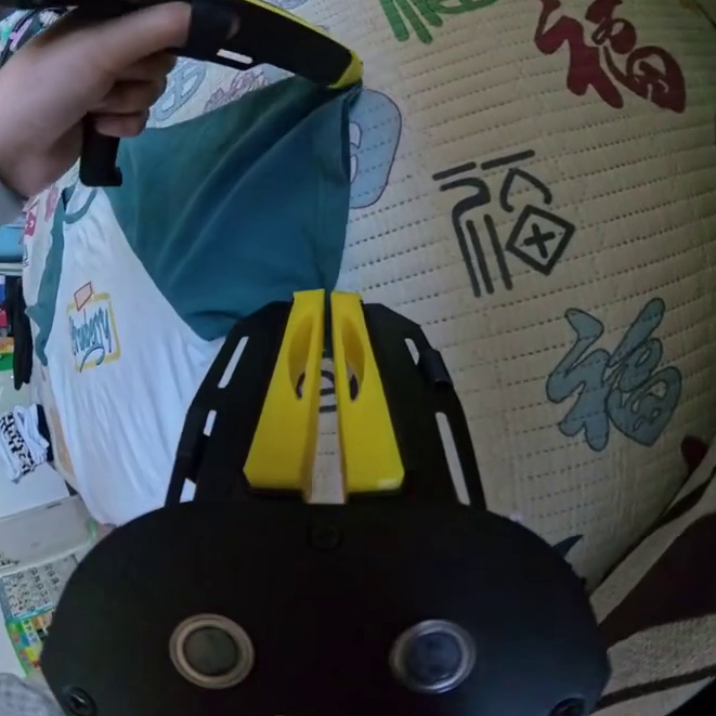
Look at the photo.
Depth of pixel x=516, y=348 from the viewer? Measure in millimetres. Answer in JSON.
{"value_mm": 164}
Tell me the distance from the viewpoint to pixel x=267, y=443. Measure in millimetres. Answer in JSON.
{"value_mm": 68}
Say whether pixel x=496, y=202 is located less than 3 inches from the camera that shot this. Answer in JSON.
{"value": false}
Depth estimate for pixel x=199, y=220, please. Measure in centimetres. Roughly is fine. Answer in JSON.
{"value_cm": 21}
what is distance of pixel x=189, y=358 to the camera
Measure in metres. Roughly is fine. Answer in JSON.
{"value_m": 0.26}
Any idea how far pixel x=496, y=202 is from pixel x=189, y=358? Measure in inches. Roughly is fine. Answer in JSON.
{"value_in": 11}
